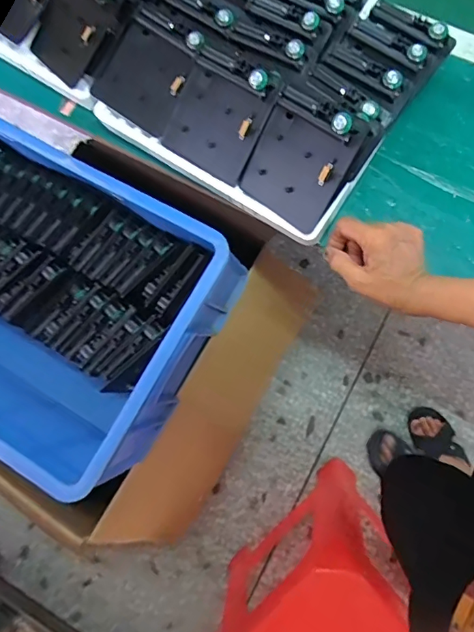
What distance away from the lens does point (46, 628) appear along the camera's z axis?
1.136 meters

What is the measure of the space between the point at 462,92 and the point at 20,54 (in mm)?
575

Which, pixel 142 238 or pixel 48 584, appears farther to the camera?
pixel 48 584

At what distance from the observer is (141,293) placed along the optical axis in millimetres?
720

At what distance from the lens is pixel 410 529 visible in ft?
3.591

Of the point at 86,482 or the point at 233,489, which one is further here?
the point at 233,489

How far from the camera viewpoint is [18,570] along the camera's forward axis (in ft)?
4.428

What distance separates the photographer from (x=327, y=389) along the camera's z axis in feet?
4.071

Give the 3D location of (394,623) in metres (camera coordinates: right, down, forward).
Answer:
(0.243, 0.456, 0.774)

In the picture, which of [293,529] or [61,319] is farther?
[293,529]

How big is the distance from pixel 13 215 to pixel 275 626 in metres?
0.730

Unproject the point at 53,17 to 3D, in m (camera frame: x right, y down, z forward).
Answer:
(-0.233, -0.384, 0.612)

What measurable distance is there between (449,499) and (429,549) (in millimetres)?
110

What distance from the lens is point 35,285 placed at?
0.742 metres

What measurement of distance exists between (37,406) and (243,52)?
595 mm

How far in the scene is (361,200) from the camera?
54.9 cm

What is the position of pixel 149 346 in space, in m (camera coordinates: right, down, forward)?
(-0.116, 0.037, 0.705)

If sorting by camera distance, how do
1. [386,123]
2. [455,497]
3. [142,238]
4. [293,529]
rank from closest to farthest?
[386,123] < [142,238] < [455,497] < [293,529]

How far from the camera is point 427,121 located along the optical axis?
54.2cm

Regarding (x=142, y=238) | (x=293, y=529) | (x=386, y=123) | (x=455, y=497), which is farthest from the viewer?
(x=293, y=529)

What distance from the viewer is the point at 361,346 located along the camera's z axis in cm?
124.4

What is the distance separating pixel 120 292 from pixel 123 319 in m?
0.040

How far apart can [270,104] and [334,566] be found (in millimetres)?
694
